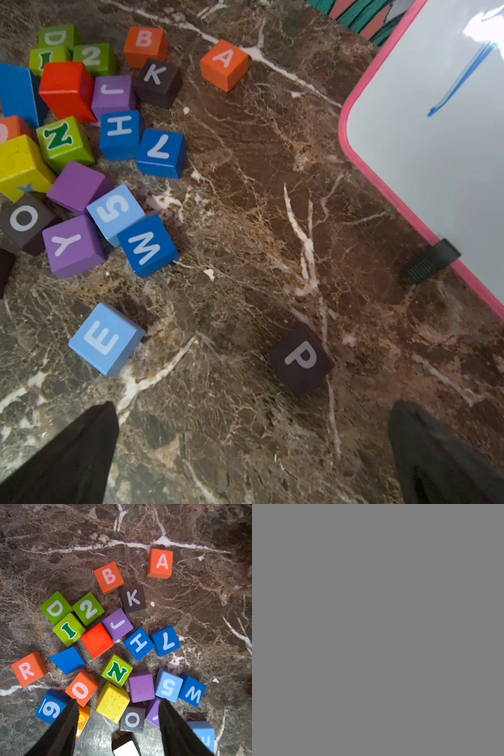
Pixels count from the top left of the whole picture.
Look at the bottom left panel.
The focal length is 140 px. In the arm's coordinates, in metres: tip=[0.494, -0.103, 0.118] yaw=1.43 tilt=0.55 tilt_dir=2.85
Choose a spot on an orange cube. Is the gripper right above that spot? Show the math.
Orange cube: pixel (83, 719)
Going straight down, the gripper lands at: (112, 675)
Error right in the image ~ -0.034 m
Error up in the image ~ -0.047 m
Image right, in the arm's axes = (cos(yaw), sin(yaw)) = (cos(1.43), sin(1.43)) = (0.140, 0.990)
Image up, in the arm's axes = (-sin(yaw), cos(yaw)) = (-0.990, 0.140)
Move = error right * image right + error up * image up = -0.034 * (0.140, 0.990) + (-0.047) * (-0.990, 0.140) = (0.042, -0.040) m
Goal = tip + move = (0.494, -0.103) + (0.042, -0.040) = (0.536, -0.143) m
Length of the move = sqrt(0.042**2 + (-0.040)**2) = 0.058 m
Lined up (within 0.02 m)? 0.058 >= 0.02, so no
